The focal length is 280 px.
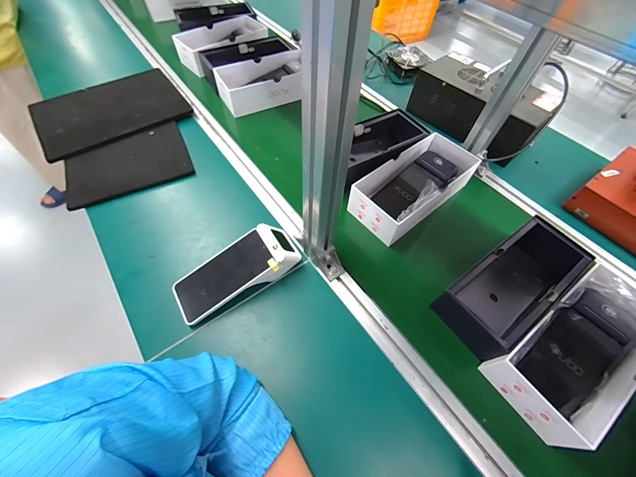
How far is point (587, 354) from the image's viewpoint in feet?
2.364

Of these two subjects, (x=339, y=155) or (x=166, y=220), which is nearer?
(x=339, y=155)

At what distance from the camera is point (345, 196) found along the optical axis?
1.836 feet

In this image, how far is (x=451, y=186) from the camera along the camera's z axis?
53.9 cm

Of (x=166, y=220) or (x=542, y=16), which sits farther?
(x=166, y=220)

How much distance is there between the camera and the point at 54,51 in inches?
39.27

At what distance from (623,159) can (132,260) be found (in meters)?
1.000

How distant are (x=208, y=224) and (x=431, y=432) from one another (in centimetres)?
50.2

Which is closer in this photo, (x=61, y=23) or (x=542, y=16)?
(x=542, y=16)

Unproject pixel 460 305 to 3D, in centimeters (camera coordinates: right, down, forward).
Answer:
(21.2, 10.0, 41.2)

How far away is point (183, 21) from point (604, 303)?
126.8 centimetres

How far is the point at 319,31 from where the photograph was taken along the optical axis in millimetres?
207

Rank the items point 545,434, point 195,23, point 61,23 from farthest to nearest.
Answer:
1. point 61,23
2. point 195,23
3. point 545,434

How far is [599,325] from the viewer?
0.420m

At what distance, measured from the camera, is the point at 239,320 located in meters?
0.446

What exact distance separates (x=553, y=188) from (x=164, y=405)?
83.2 centimetres

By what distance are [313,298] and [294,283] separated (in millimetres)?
41

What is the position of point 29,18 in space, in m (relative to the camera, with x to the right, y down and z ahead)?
(-1.093, -0.832, 1.053)

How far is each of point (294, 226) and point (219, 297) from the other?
195 millimetres

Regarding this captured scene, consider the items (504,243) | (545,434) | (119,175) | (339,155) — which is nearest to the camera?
(339,155)

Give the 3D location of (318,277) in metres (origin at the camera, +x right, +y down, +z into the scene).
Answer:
(0.000, 0.068, 0.490)

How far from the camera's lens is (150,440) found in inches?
7.19

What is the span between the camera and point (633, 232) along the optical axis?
0.524 metres
